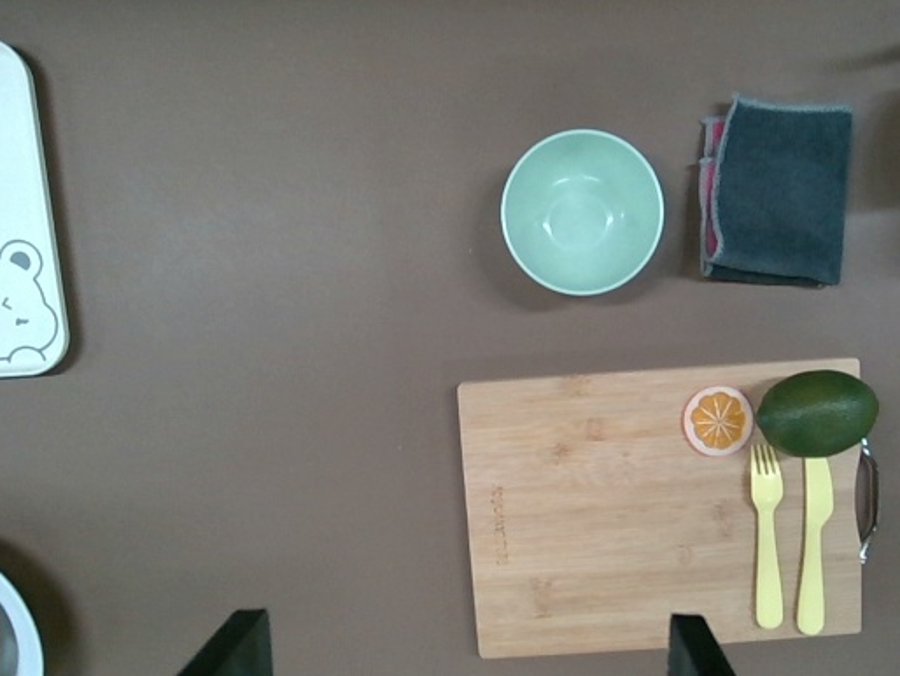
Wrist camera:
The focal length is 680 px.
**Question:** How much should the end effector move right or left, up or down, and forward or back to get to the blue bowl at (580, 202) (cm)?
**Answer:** right by 6.2, up by 16.0 and forward by 39.4

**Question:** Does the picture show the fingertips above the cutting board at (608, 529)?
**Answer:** no

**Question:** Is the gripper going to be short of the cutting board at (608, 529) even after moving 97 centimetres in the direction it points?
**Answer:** no

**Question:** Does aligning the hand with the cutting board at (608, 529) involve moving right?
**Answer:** yes

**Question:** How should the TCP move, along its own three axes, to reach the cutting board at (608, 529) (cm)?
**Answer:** right by 8.8, down by 10.8 and forward by 39.3

